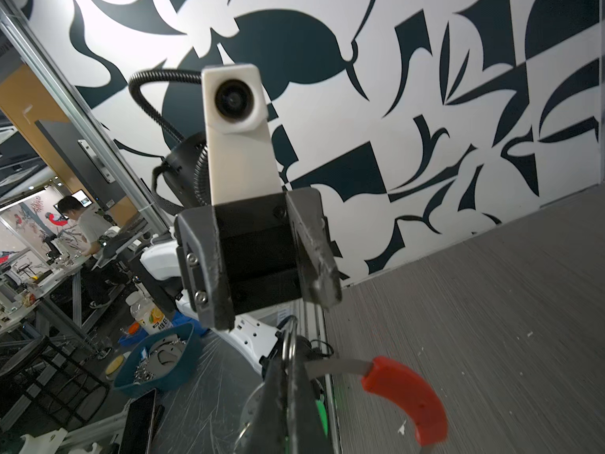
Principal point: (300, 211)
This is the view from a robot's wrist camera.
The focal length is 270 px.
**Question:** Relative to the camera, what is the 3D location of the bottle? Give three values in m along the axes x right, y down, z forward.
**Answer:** (-0.427, 0.269, 0.820)

